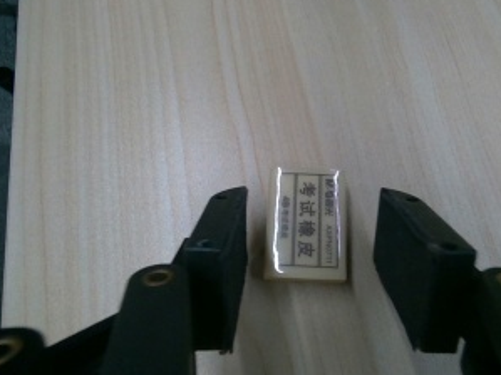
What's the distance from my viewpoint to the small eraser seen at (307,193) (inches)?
Roughly 4.2in
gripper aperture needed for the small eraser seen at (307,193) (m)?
Roughly 0.021m
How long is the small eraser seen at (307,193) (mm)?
Roughly 32mm
